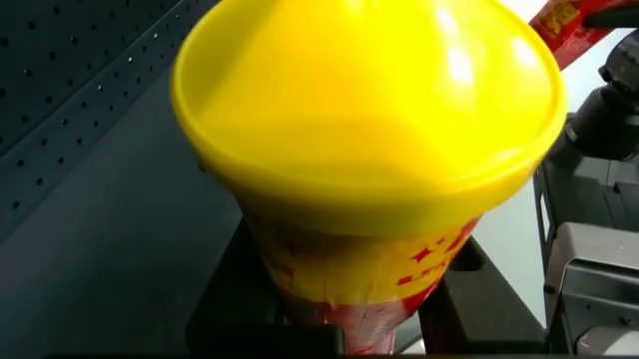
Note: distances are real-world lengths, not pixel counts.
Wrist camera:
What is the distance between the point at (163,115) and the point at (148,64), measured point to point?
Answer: Estimated: 7.5 centimetres.
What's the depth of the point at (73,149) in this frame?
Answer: About 31.2 centimetres.
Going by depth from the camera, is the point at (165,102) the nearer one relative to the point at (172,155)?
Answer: no
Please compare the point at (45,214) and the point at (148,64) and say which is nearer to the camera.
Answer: The closer one is the point at (45,214).
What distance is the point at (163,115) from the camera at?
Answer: Maybe 36.8 centimetres.
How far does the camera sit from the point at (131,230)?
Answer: Its depth is about 27.7 centimetres.
